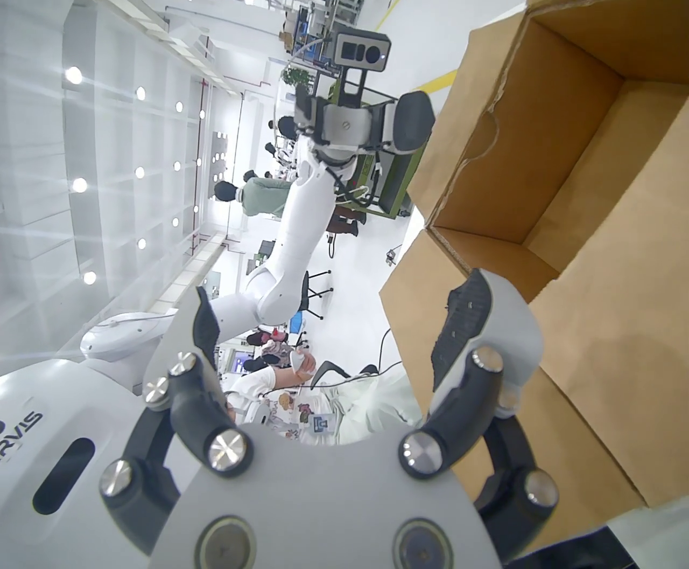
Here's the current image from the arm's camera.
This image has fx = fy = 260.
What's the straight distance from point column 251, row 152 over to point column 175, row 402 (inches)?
278.5 inches.
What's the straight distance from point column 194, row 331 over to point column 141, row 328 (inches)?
16.6 inches.
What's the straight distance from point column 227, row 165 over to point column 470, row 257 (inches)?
281.8 inches.
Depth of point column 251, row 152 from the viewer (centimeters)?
616.2 centimeters.
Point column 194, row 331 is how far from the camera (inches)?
3.8 inches.
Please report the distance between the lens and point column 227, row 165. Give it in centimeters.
629.7 centimeters.
